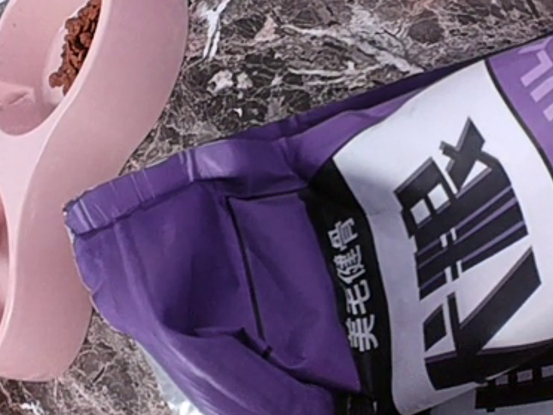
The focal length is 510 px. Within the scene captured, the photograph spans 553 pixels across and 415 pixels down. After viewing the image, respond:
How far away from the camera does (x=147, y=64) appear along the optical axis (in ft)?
0.88

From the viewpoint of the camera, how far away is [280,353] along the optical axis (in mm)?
93

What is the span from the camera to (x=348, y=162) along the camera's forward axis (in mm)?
112

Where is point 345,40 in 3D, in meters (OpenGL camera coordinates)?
(0.032, 0.079, -0.230)

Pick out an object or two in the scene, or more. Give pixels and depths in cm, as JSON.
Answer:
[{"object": "purple-and-white bag", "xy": [540, 198], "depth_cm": 8.0}]

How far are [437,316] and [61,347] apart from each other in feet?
0.87

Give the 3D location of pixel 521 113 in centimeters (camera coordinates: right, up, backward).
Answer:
(4.4, 1.6, -8.3)

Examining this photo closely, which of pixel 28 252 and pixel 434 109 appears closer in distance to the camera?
pixel 434 109

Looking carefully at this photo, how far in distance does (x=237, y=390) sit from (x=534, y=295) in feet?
0.17

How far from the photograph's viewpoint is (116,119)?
0.27 meters

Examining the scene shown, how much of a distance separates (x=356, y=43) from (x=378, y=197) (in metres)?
0.14

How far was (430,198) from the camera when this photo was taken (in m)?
0.10

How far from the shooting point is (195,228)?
0.10 meters

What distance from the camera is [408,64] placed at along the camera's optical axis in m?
0.21

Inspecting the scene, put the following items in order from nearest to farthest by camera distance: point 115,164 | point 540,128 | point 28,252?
point 540,128 < point 28,252 < point 115,164

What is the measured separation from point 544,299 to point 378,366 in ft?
0.12

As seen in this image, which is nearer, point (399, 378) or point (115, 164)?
point (399, 378)

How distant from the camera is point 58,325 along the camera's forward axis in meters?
0.28
